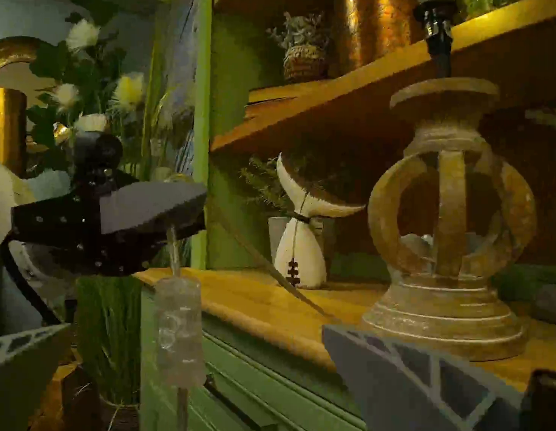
Input: Determine whether the point at (158, 76) is located at a distance greater than 0.54m from the camera.
Output: yes
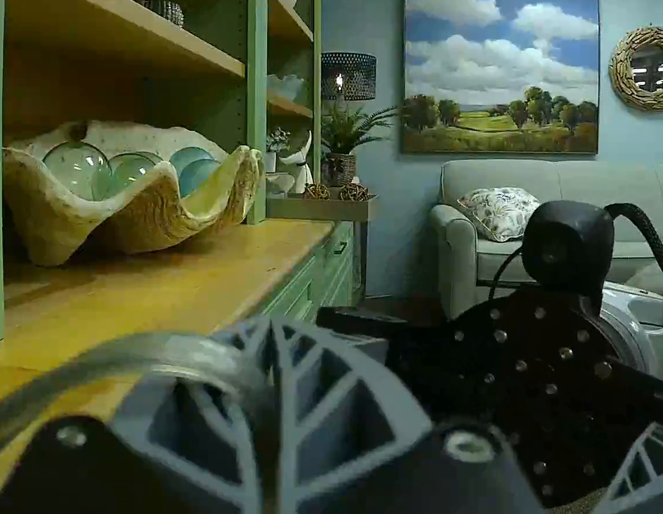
Input: Determine whether the point at (280, 302) is located at a distance greater than 2m from the camera.
Output: no
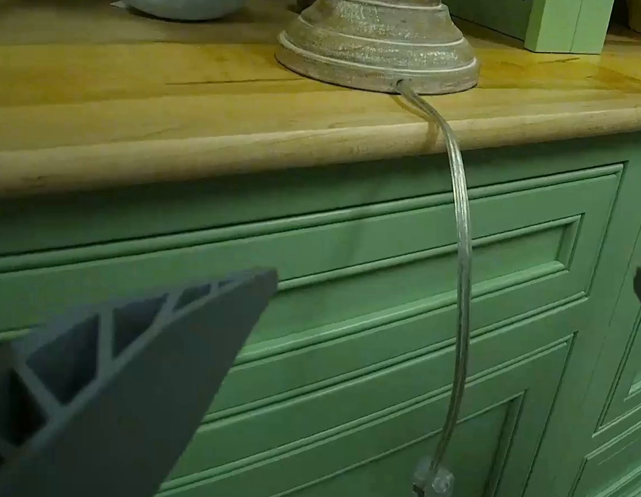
Input: Determine whether the point at (70, 175) is located at a distance greater than 0.1m from the camera.
Output: yes
